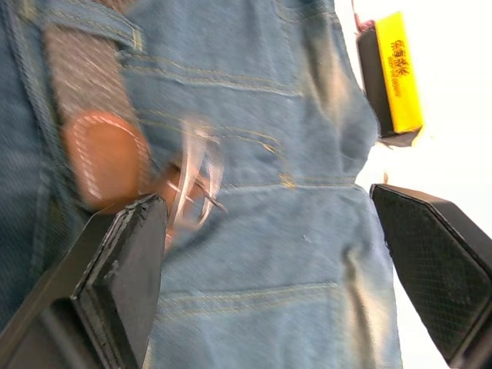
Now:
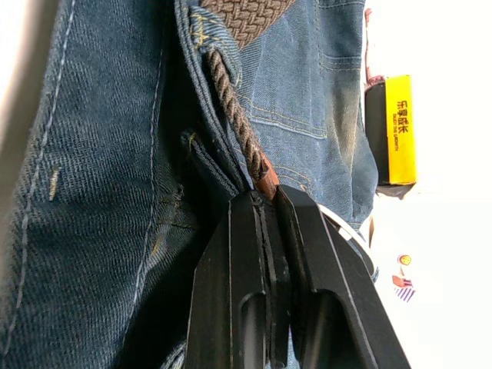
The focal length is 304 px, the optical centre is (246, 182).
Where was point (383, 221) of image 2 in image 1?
[396, 173]
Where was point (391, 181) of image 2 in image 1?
[397, 130]
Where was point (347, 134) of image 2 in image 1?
[326, 87]
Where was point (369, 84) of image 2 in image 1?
[360, 32]
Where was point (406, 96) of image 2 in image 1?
[400, 35]
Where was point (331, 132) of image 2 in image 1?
[307, 88]
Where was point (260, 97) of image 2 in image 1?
[195, 58]
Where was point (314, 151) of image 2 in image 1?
[284, 108]
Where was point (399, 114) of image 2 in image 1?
[394, 55]
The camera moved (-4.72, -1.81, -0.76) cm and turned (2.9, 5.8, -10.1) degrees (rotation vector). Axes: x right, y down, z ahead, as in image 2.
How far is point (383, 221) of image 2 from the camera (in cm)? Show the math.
Match in image 1: (396, 173)
Lens distortion: small
With the camera's turn undone = (396, 173) rotated by (-2.9, -5.8, 10.1) degrees = (358, 211)
Parallax in x = 358 - 383 = -25 px
Pixels from centre = 358 - 246 = 112 px
Depth = (focal length * move right - pixels from centre * move ahead) / parallax = (304 * (-4.72) - 112 * (-0.76)) / (-25) = (-1434.88 - (-85.12)) / (-25) = -1349.76 / (-25) = 54.0 cm
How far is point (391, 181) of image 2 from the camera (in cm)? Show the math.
Match in image 1: (397, 130)
Lens distortion: small
With the camera's turn undone = (397, 130) rotated by (-2.9, -5.8, 10.1) degrees = (365, 171)
Parallax in x = 365 - 391 = -26 px
Pixels from centre = 365 - 246 = 119 px
Depth = (focal length * move right - pixels from centre * move ahead) / parallax = (304 * (-4.72) - 119 * (-0.76)) / (-26) = (-1434.88 - (-90.44)) / (-26) = -1344.44 / (-26) = 51.7 cm
